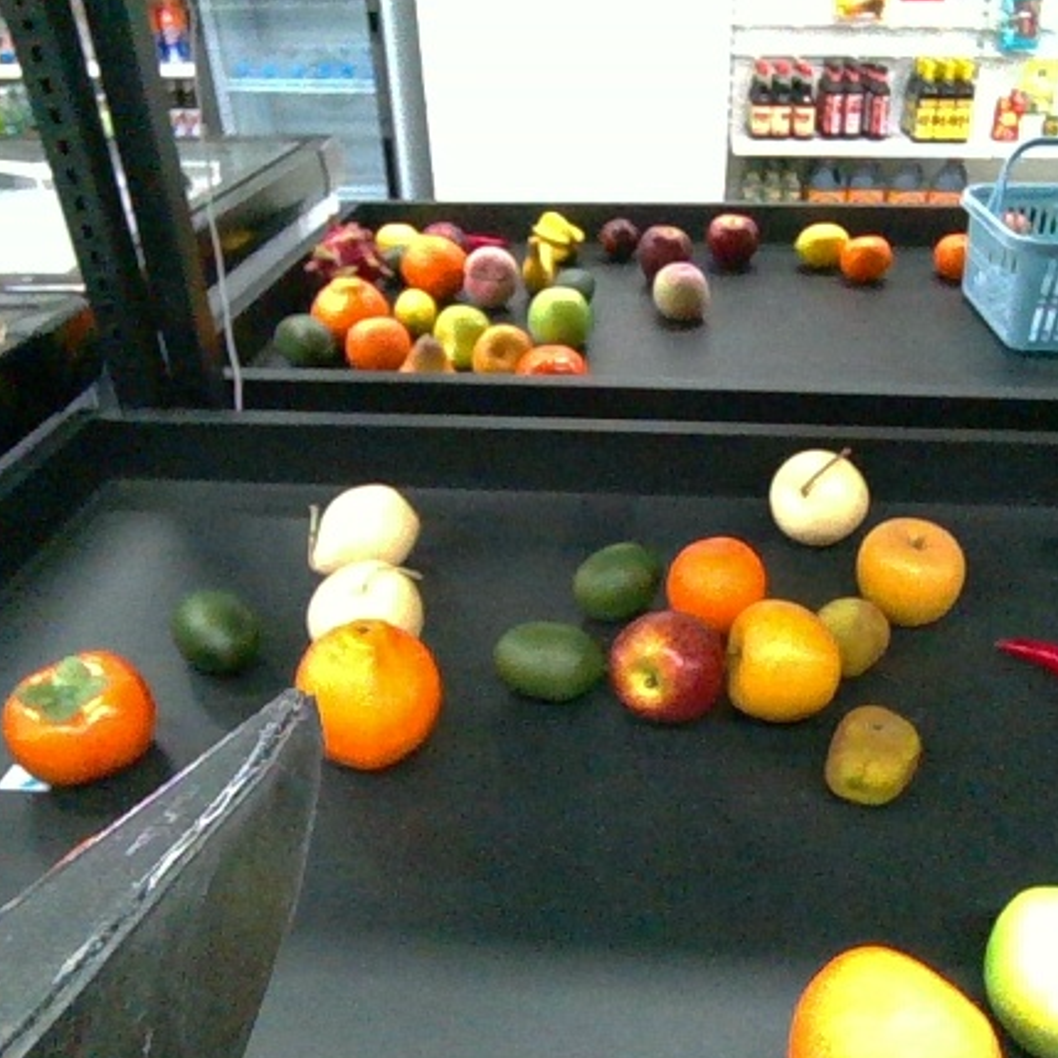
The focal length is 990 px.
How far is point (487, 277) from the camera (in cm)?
148.4
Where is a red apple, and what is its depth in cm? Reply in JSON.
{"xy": [664, 659], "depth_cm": 67.9}
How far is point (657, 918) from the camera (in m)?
0.57
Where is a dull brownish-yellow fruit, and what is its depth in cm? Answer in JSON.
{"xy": [871, 758], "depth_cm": 63.2}
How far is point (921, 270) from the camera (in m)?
1.67
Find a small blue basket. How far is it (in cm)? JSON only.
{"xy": [1054, 282], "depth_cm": 131.4}
